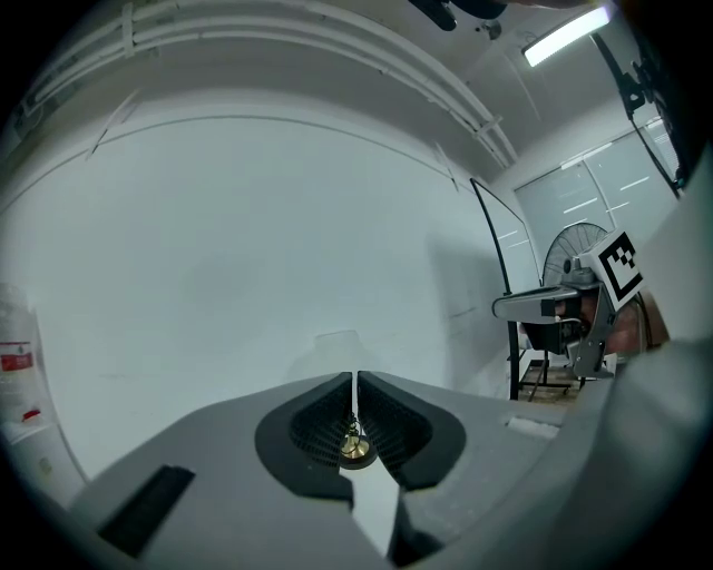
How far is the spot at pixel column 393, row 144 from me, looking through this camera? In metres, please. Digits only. 0.999
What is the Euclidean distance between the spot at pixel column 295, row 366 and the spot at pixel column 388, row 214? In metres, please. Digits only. 0.761
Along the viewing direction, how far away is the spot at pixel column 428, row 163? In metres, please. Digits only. 1.155
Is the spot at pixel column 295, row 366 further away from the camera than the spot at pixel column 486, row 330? Nope
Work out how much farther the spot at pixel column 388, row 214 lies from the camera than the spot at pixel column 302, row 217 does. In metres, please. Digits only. 0.196
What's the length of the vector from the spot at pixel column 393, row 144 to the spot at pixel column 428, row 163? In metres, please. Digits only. 0.360
